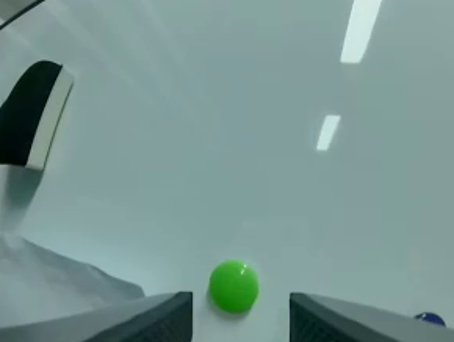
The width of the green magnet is 0.03 metres.
